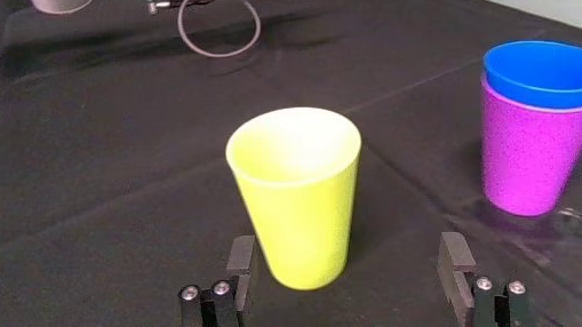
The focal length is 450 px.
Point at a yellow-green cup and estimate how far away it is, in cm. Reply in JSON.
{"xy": [294, 156], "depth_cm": 24.4}
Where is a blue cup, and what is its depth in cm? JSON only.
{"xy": [542, 74], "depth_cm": 27.5}
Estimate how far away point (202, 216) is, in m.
0.291
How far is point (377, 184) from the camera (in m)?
0.307
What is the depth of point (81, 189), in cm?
32.4
